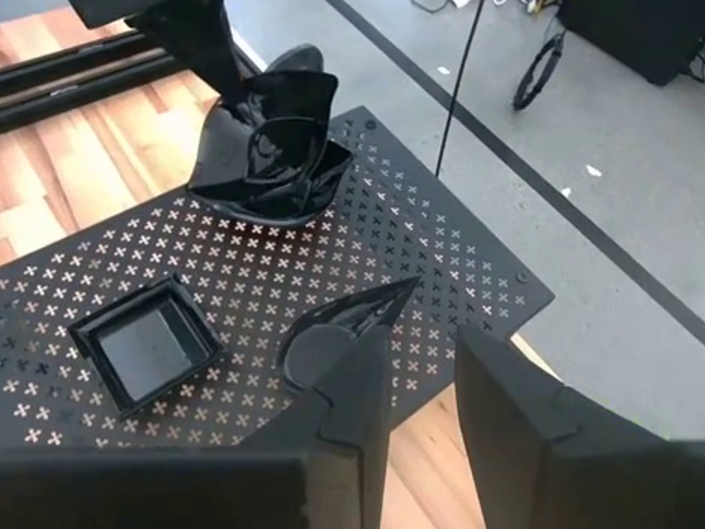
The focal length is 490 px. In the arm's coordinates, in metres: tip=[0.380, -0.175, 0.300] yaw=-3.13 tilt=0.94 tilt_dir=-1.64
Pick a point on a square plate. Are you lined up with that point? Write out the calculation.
Square plate: at (145, 344)
Going straight down, the gripper lands at: (365, 479)
Error right in the image ≈ -0.124 m
Error up in the image ≈ 0.064 m
Image right, in the arm's axes = (cos(yaw), sin(yaw)) = (cos(-3.13), sin(-3.13)) = (-1.000, -0.012)
Image up, in the arm's axes = (-sin(yaw), cos(yaw)) = (0.012, -1.000)
Move = error right × image right + error up × image up = -0.124 × (-1.000, -0.012) + 0.064 × (0.012, -1.000) = (0.125, -0.063) m
New position = tip + move = (0.380, -0.175) + (0.125, -0.063) = (0.505, -0.238) m
Distance to move = √(0.125² + (-0.063)²) = 0.140 m
Lined up (within 0.02 m)? 0.140 ≥ 0.02, so no
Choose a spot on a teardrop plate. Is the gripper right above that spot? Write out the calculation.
Teardrop plate: at (334, 332)
Going straight down, the gripper lands at: (365, 479)
Error right in the image ≈ -0.020 m
Error up in the image ≈ 0.077 m
Image right, in the arm's axes = (cos(yaw), sin(yaw)) = (cos(-3.13), sin(-3.13)) = (-1.000, -0.012)
Image up, in the arm's axes = (-sin(yaw), cos(yaw)) = (0.012, -1.000)
Move = error right × image right + error up × image up = -0.020 × (-1.000, -0.012) + 0.077 × (0.012, -1.000) = (0.021, -0.077) m
New position = tip + move = (0.380, -0.175) + (0.021, -0.077) = (0.401, -0.252) m
Distance to move = √(0.021² + (-0.077)²) = 0.080 m
Lined up (within 0.02 m)? 0.080 ≥ 0.02, so no
